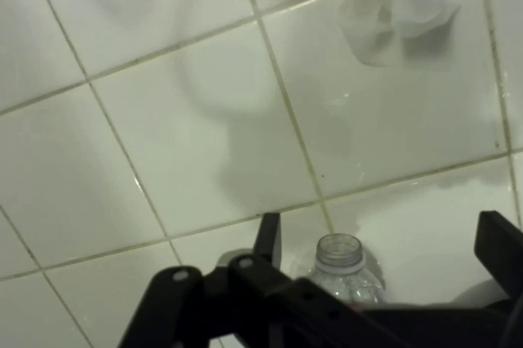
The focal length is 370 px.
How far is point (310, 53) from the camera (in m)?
0.198
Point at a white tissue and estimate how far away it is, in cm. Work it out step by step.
Pixel: (388, 25)
Endpoints: (343, 33), (448, 33)
Apparent span = 448 − 343 = 105 px
Actual span ≈ 5.3 cm
Depth = focal length × actual span ÷ apparent span = 370 × 5.3 ÷ 105 = 18.7 cm
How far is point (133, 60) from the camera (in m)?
0.212
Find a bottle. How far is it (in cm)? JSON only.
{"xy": [340, 274], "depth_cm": 19.7}
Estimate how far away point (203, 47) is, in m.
0.204
